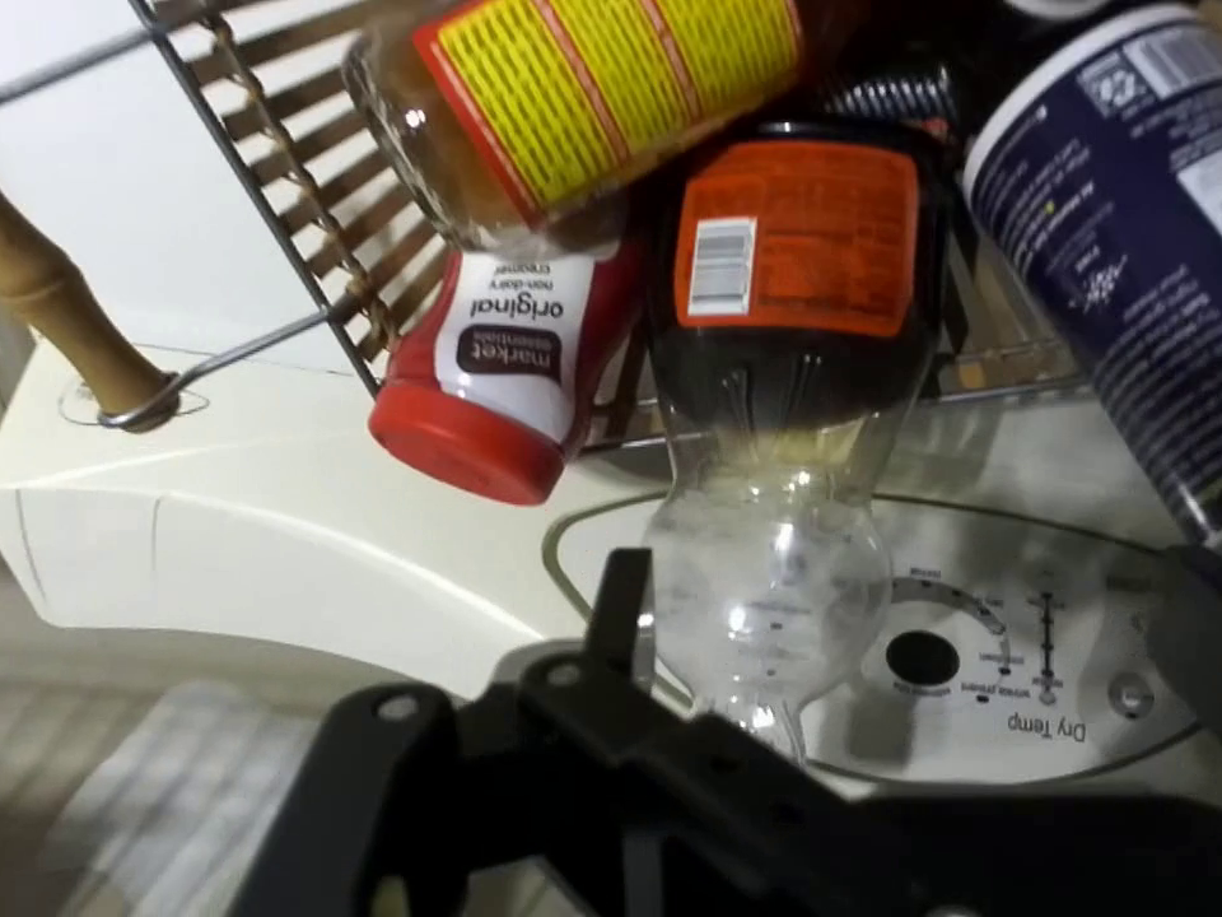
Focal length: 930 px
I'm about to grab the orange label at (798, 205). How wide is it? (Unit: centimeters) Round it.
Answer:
7
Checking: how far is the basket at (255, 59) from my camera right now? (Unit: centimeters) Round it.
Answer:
28
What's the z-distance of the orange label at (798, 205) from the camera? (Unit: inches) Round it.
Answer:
11
